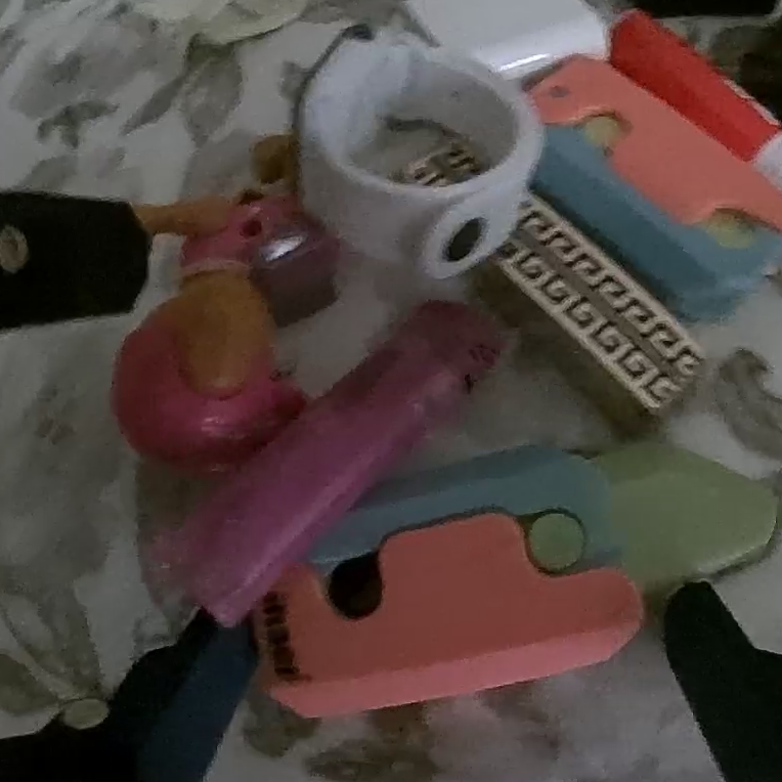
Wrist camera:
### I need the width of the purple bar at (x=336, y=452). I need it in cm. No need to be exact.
2

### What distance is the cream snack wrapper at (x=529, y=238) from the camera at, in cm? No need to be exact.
Not in view

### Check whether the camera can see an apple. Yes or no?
No

